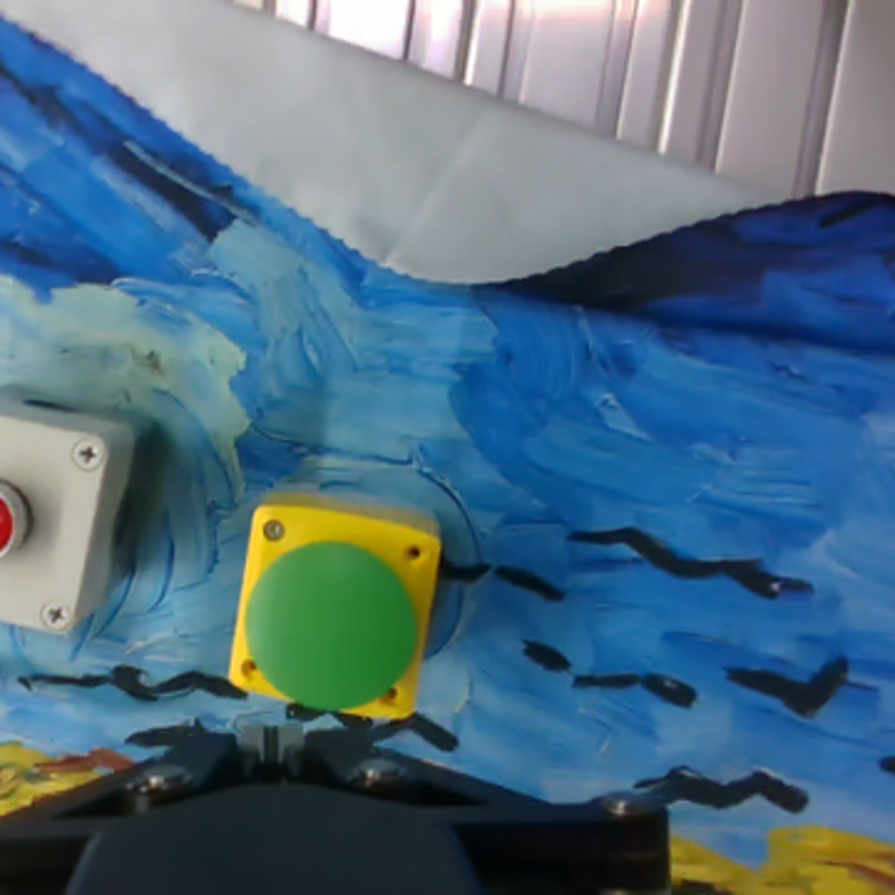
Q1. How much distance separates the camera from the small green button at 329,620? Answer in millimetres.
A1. 386 mm

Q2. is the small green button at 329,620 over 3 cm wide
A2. yes

